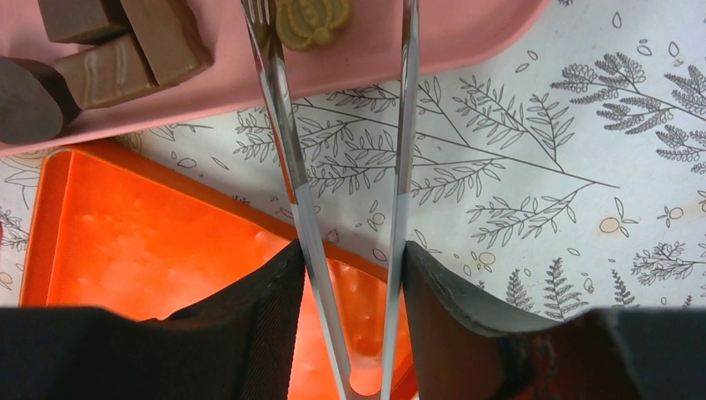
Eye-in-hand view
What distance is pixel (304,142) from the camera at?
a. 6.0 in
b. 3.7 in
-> a.
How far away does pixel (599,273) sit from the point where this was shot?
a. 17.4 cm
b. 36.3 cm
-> a.
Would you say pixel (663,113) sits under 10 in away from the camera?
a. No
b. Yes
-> b.
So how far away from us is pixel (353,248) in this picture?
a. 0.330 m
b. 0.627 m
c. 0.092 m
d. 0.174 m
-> d.
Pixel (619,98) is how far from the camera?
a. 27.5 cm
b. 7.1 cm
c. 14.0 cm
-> c.
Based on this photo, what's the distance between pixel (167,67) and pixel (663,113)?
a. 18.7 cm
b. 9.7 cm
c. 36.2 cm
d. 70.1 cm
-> a.
